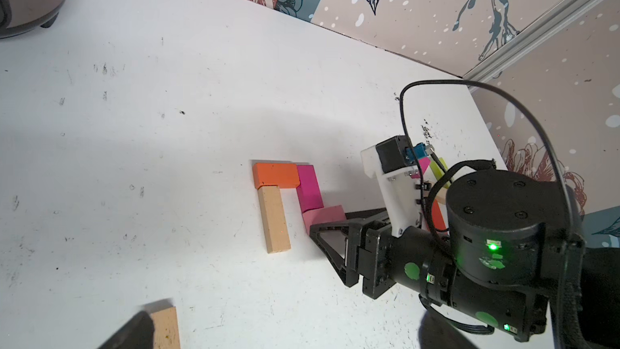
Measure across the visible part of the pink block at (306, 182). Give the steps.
Physical size: about 5.9 cm
Edges: (302, 165), (312, 209)
Apparent size = sqrt((312 - 302)^2 + (209 - 165)^2) = 45 px
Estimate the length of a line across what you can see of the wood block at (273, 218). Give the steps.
Physical size: about 7.5 cm
Edges: (268, 186), (279, 251)
Apparent size = sqrt((279 - 268)^2 + (251 - 186)^2) = 66 px
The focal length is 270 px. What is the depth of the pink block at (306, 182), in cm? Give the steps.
Distance from the camera = focal length * physical size / apparent size = 270 * 5.9 / 45 = 35.4 cm
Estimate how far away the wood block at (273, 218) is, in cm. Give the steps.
Distance from the camera = focal length * physical size / apparent size = 270 * 7.5 / 66 = 30.7 cm
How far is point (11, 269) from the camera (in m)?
0.22
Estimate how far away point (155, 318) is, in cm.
23.5
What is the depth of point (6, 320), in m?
0.21
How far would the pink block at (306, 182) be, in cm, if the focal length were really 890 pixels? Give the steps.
Distance from the camera = focal length * physical size / apparent size = 890 * 5.9 / 45 = 116.7 cm
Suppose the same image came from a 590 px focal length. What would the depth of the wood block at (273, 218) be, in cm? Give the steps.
Distance from the camera = focal length * physical size / apparent size = 590 * 7.5 / 66 = 67.0 cm
